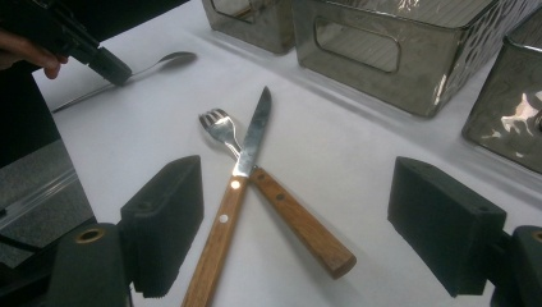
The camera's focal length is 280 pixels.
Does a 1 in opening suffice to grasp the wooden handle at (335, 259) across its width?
yes
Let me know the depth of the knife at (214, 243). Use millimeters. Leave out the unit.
176
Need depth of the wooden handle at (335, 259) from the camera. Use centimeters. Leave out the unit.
14.1
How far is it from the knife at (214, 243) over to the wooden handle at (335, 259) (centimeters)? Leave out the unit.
7.7
